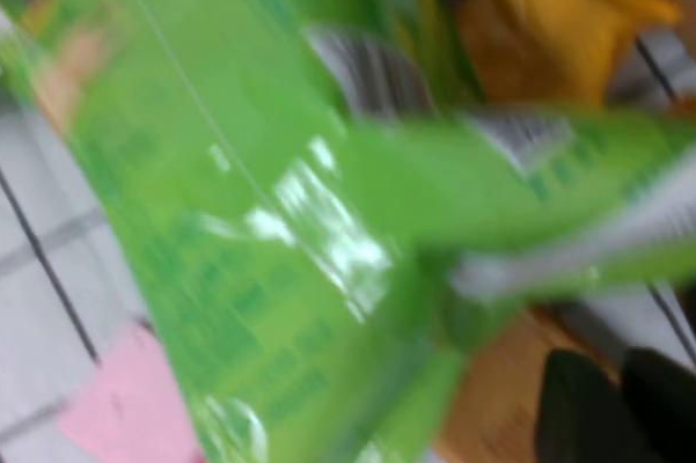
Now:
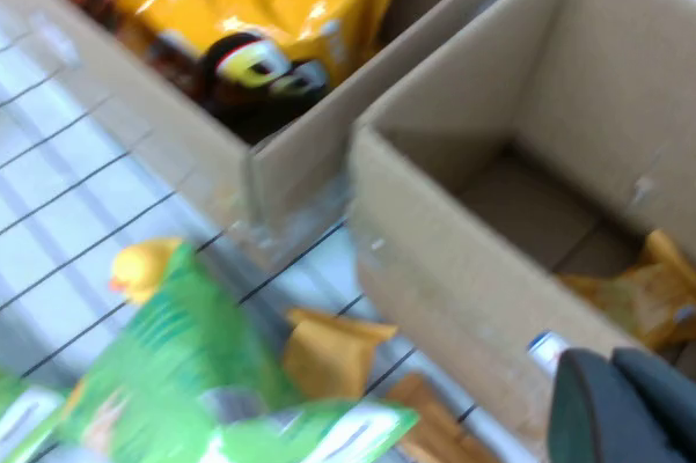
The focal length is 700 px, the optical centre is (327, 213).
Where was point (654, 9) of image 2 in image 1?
out of view
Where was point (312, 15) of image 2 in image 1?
out of view
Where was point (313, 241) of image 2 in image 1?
out of view
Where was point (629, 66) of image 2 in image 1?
out of view
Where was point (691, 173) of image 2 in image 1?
out of view
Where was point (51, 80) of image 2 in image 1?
out of view
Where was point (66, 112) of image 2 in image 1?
out of view
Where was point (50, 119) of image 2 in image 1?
out of view
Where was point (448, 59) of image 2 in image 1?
out of view
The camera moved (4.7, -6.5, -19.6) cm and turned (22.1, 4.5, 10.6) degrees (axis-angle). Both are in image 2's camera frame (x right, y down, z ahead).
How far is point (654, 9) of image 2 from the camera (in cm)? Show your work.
Same point in image 1: out of view, so can't triangulate
Estimated depth ≈ 34.3 cm
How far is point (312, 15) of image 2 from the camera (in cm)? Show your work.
Same point in image 1: out of view, so can't triangulate
Estimated depth ≈ 38.6 cm
